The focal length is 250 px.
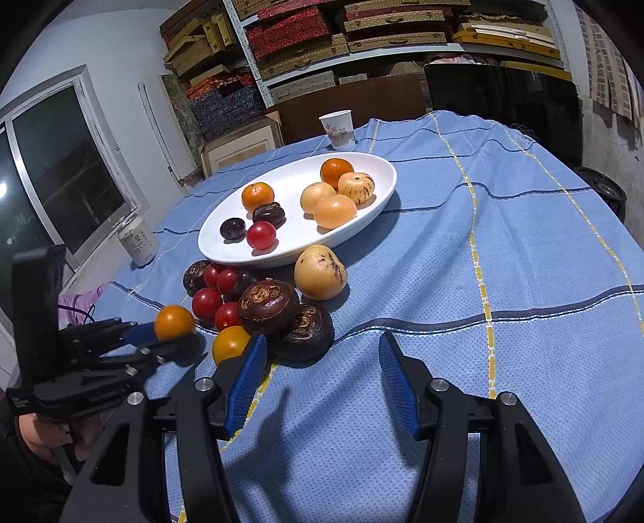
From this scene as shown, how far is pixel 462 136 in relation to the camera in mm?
391

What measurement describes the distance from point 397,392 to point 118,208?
1662mm

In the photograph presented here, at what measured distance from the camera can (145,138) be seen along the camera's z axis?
108.0cm

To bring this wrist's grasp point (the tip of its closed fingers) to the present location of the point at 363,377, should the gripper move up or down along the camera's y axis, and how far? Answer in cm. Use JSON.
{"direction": "down", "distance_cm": 2.5}

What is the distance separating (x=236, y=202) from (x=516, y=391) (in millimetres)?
403

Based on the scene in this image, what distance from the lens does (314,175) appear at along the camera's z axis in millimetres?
373

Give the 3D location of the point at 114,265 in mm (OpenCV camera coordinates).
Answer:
(-1177, -51, 1023)

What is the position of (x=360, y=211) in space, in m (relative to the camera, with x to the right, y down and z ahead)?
(0.041, -0.069, 0.263)

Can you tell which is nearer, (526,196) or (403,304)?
(403,304)

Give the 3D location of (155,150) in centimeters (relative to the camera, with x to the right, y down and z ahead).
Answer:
(-107.7, -79.7, 117.4)

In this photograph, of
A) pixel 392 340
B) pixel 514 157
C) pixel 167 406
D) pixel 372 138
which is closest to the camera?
pixel 167 406

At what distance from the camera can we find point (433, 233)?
19.5cm

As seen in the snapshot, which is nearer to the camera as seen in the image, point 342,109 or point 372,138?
point 372,138

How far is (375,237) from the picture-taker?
0.781ft

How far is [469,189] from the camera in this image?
215 millimetres

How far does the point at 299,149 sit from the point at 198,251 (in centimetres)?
41.8

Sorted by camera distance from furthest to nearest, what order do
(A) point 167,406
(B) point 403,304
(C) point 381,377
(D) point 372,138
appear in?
(D) point 372,138, (B) point 403,304, (C) point 381,377, (A) point 167,406

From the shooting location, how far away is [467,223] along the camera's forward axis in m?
0.19

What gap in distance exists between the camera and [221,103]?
130.0cm

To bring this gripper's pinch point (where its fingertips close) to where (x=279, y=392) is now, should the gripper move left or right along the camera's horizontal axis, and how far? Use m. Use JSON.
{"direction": "left", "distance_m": 0.030}

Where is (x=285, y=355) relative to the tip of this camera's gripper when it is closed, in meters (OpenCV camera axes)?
(-0.025, 0.016, 0.024)

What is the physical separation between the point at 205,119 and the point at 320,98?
89.2 cm

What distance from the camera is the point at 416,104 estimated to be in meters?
1.02

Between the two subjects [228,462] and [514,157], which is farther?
[514,157]

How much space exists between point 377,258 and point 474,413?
0.541 feet

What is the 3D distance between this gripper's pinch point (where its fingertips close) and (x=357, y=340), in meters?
0.03

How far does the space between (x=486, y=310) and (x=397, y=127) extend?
22.33 inches
